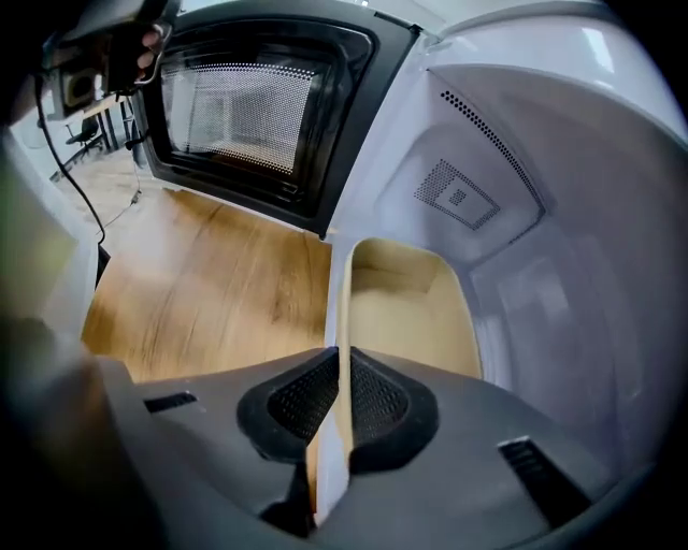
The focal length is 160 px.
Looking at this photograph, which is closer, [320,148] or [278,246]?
[320,148]

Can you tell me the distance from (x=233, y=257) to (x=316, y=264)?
10.2 cm

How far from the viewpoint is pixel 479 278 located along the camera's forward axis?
22.5cm

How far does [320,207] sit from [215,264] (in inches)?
5.53

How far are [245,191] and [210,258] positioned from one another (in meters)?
0.091

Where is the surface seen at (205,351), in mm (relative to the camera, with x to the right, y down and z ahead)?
(-136, 78, 119)

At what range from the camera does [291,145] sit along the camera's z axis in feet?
0.436

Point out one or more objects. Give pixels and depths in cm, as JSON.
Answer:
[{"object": "container", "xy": [414, 313], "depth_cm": 15.5}]

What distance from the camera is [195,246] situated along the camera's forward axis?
15.6cm

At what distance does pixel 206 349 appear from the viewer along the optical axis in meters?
0.120

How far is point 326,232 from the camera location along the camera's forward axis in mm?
210

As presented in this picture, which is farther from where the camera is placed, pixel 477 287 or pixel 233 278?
pixel 477 287

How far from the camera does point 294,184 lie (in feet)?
0.552

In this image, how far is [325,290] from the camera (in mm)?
192

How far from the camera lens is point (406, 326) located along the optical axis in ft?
0.489

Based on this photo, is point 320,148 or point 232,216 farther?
point 232,216

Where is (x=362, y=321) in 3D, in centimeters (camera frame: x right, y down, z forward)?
(1.5, 4.6, 14.4)

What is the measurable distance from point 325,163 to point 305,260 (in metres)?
0.114
